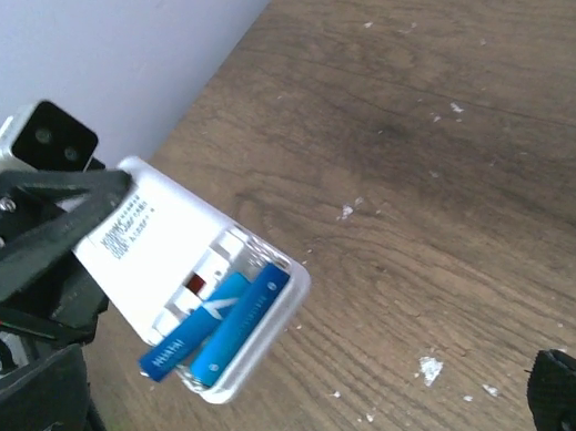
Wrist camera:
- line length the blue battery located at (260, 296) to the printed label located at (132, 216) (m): 0.08
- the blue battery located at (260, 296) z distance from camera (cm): 14
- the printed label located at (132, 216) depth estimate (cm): 18
